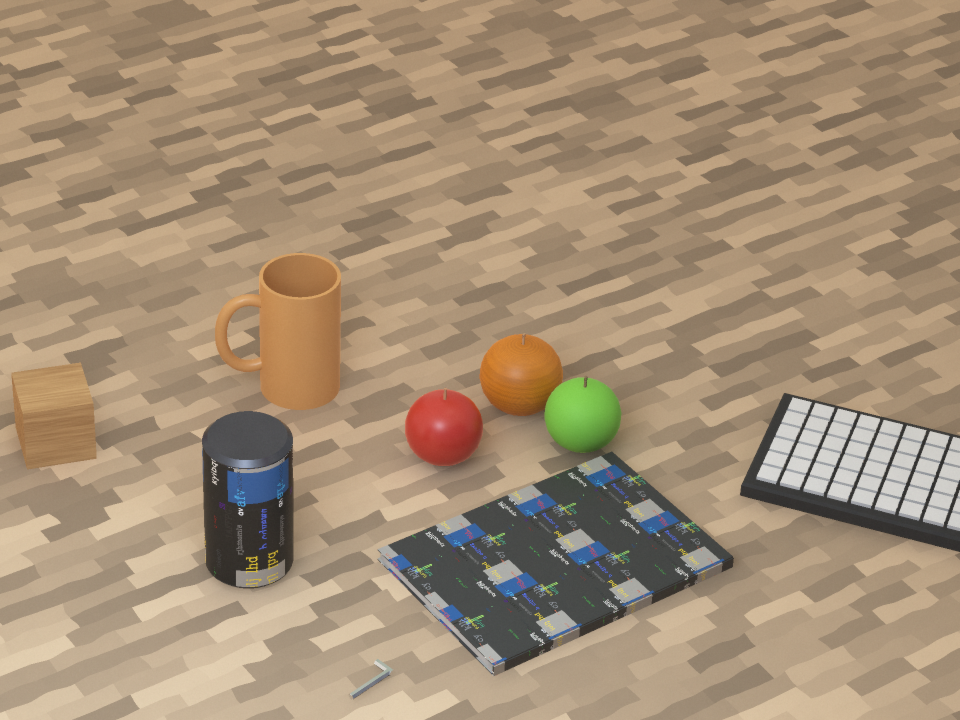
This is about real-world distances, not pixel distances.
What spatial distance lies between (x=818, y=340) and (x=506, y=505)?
0.364 metres

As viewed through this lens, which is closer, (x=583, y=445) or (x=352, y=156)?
(x=583, y=445)

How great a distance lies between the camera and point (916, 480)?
6.863 ft

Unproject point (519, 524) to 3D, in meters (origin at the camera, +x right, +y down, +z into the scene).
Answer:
(0.030, 0.126, 2.040)

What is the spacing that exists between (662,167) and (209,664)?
781 millimetres

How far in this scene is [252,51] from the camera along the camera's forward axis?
2623mm

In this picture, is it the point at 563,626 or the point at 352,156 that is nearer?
the point at 563,626

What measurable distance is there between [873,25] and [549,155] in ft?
1.416

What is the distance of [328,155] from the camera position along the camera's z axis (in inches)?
97.41

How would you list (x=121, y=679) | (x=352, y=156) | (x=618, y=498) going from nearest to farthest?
(x=121, y=679) < (x=618, y=498) < (x=352, y=156)

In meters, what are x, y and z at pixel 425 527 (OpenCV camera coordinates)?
(-0.042, 0.129, 2.048)

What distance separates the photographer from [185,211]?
238.9cm

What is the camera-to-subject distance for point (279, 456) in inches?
75.61

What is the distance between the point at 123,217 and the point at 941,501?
30.68 inches

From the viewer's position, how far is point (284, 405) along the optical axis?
2.161 m

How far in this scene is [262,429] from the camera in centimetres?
194.1

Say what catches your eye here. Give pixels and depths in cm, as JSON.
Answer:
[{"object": "hex key", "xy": [373, 681], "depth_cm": 190.2}, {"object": "can", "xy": [248, 499], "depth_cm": 192.8}]

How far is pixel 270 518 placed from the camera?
1945 mm
